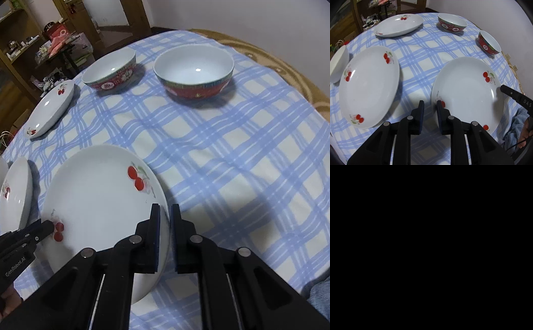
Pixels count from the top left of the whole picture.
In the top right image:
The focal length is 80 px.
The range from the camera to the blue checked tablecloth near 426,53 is 175 mm.
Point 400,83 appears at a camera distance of 147 mm.
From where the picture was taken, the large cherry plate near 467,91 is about 158 mm away.
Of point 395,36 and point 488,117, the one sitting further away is point 395,36.
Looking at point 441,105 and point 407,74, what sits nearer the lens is point 441,105.
